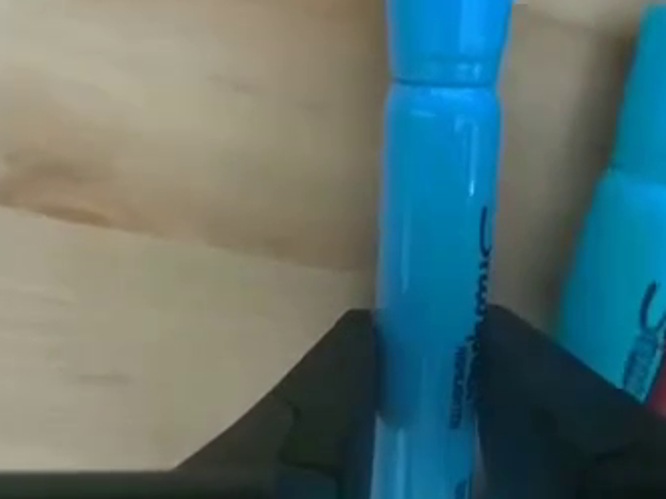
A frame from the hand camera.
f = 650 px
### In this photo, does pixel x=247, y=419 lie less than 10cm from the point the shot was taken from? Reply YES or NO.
YES

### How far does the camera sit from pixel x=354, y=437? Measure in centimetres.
6.8cm

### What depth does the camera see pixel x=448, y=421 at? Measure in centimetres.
9.2cm

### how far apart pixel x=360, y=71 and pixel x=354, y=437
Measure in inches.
2.2in

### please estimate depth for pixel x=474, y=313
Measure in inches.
3.5in

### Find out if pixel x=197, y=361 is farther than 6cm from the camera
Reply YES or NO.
YES

